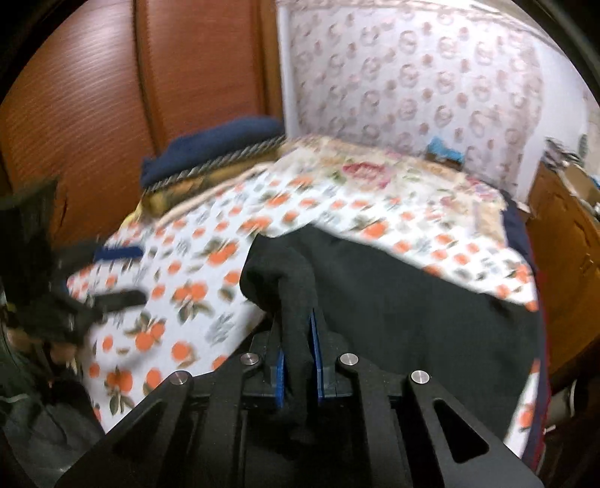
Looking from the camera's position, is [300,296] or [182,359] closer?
[300,296]

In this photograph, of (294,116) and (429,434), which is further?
(294,116)

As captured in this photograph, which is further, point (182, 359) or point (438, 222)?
point (438, 222)

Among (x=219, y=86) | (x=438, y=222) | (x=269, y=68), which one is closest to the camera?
(x=438, y=222)

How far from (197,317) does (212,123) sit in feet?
3.564

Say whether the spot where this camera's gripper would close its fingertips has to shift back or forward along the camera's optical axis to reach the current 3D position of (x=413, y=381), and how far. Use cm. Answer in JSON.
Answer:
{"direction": "back", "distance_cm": 6.7}

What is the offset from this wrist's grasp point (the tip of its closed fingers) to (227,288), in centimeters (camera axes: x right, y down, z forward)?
(-7.3, -0.5, 9.7)

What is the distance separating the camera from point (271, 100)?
1225mm

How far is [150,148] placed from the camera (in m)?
0.760

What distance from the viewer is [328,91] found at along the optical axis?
1.793m

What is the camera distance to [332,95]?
5.920 feet

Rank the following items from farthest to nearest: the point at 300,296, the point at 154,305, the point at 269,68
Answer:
the point at 269,68 → the point at 154,305 → the point at 300,296

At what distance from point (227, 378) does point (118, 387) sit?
0.177m

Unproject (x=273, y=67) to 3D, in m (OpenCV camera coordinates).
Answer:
(-0.158, -1.164, 1.091)

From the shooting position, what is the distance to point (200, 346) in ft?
0.587

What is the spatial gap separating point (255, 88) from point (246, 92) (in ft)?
0.290

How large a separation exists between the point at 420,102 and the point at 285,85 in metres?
1.301

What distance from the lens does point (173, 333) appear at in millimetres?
186

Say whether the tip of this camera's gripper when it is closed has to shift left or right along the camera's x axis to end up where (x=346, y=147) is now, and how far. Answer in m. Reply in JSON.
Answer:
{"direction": "right", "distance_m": 0.286}

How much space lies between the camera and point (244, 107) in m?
1.090

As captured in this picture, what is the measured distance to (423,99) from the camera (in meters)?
1.428

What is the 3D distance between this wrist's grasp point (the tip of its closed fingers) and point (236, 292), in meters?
0.112

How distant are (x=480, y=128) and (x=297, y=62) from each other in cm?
176.8

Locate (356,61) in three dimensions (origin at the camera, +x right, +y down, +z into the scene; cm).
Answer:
(49.5, -170.1, 147.6)

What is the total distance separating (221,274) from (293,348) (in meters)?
0.176

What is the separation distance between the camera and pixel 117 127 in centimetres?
58.2

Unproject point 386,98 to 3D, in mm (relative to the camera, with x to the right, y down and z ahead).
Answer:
(752, -1370, 1595)
